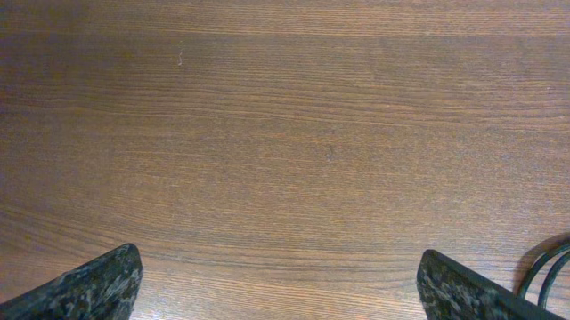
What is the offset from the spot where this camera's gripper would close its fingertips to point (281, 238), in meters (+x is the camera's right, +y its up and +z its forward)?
(-0.003, -0.049, 0.211)

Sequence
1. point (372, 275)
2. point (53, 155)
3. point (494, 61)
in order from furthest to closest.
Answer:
point (53, 155)
point (494, 61)
point (372, 275)

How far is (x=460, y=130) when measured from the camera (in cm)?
30.4

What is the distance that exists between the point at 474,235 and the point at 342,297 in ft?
0.479

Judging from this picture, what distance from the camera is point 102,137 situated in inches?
13.71

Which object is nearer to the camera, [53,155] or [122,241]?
[122,241]

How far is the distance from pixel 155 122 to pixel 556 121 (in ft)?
1.433

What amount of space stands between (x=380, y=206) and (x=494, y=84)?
0.593ft

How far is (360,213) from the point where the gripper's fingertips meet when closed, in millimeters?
222

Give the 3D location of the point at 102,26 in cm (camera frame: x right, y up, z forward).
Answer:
(-23.9, 17.6, 37.4)

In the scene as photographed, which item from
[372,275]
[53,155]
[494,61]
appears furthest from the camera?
[53,155]

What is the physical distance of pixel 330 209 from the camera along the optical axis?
30.5cm

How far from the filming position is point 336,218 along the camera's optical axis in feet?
0.995

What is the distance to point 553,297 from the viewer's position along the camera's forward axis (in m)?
0.271

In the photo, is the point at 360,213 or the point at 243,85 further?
the point at 243,85

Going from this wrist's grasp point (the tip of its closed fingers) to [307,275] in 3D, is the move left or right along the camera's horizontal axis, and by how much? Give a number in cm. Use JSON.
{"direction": "right", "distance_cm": 2.4}

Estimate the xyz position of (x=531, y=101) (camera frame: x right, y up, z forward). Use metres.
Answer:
(0.258, 0.062, 0.300)

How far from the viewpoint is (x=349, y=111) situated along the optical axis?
1.050 feet

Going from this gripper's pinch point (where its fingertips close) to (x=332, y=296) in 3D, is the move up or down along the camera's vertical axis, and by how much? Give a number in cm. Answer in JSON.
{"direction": "down", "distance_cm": 10.4}

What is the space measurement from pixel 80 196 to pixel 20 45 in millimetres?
231

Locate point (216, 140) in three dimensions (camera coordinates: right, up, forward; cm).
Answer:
(-7.9, 2.3, 33.2)

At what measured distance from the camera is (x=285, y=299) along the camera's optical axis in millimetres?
296

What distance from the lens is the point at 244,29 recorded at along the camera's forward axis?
1.149 ft

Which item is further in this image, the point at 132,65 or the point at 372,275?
the point at 132,65

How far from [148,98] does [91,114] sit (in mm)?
76

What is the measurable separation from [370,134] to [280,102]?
0.349ft

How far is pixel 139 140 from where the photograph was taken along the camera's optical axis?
0.342 metres
